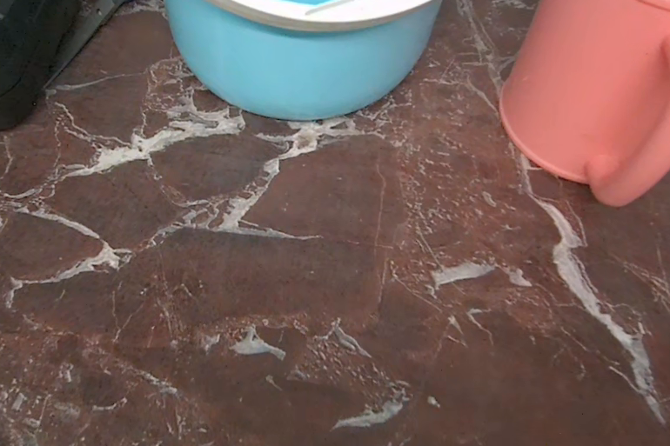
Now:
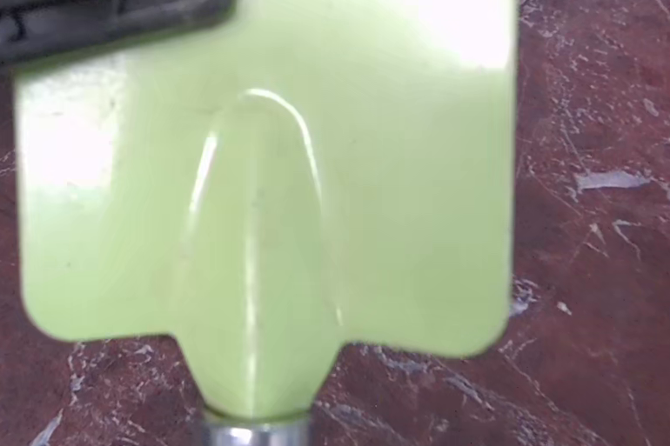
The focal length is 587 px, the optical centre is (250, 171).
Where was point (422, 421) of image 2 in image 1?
out of view
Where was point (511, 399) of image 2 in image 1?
out of view
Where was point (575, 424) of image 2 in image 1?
out of view
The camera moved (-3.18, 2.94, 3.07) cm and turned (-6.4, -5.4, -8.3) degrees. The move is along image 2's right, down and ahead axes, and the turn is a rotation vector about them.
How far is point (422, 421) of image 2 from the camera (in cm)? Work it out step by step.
Same point in image 1: out of view, so can't triangulate
Depth by eye ≈ 21.9 cm
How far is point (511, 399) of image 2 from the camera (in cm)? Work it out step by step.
Same point in image 1: out of view, so can't triangulate
Depth by eye ≈ 22.2 cm
